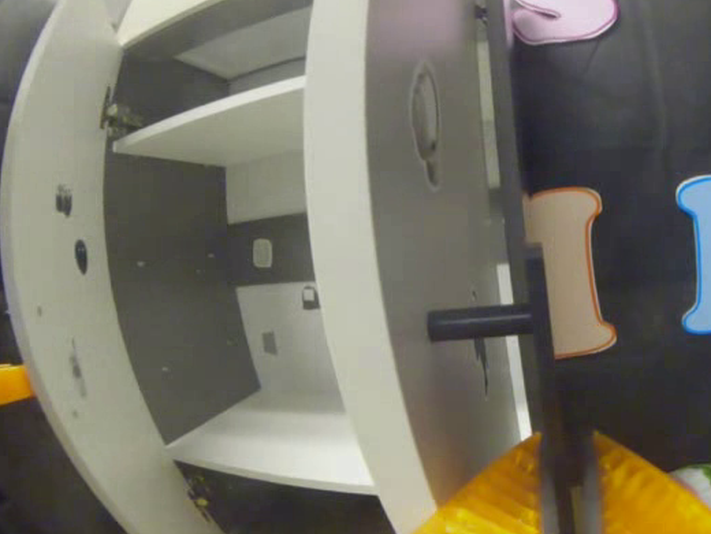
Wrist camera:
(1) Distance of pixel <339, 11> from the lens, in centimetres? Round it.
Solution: Maybe 9 cm.
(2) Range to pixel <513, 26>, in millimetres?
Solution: 605 mm, roughly.
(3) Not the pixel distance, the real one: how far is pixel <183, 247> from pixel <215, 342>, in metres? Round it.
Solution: Best guess: 0.17 m.
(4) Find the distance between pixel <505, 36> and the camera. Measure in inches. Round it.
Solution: 11 in, roughly.
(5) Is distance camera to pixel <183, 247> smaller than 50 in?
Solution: yes
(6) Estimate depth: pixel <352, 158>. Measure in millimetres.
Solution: I'd say 92 mm.
